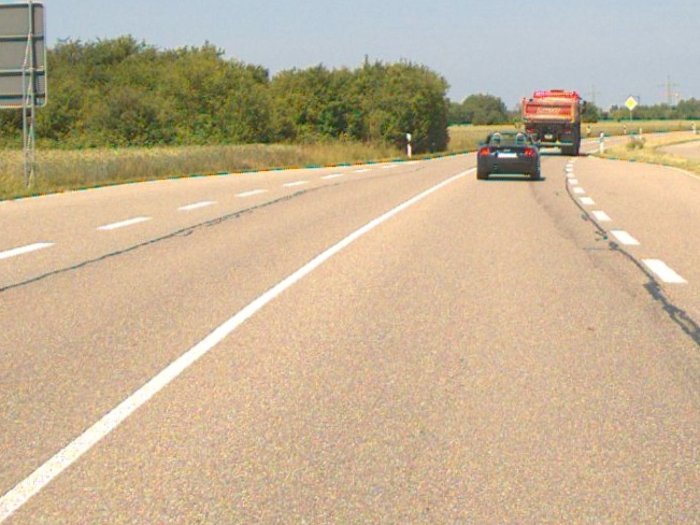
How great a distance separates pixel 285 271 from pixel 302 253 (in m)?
2.84

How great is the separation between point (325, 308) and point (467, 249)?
295 inches

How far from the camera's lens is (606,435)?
873cm

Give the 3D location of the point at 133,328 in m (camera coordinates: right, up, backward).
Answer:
(-1.61, -0.46, -13.24)

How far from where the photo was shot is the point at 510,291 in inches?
648

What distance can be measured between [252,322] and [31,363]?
2.61 metres

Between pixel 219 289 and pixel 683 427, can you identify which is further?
pixel 219 289

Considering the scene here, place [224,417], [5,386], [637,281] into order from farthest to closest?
[637,281] > [5,386] > [224,417]

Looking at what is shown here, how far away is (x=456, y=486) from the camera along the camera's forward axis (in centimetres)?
744

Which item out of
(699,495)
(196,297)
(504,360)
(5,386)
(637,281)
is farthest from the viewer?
(637,281)

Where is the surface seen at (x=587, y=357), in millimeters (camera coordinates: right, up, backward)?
(1598, -613, -11695)

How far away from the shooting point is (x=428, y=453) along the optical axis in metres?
8.28

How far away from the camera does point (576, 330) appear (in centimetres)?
1314

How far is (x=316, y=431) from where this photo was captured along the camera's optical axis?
29.2 ft

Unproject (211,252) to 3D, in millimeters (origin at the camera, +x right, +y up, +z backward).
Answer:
(-1641, 125, -21002)

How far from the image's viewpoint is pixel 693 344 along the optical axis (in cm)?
1240

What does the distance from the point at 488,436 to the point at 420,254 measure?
1236 cm

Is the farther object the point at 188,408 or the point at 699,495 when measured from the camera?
the point at 188,408

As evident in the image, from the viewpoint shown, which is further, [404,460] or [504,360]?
[504,360]

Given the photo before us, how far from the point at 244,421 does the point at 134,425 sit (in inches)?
21.9

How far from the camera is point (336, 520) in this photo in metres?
6.90

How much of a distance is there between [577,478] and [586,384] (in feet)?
9.20

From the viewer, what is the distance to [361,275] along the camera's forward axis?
17887mm
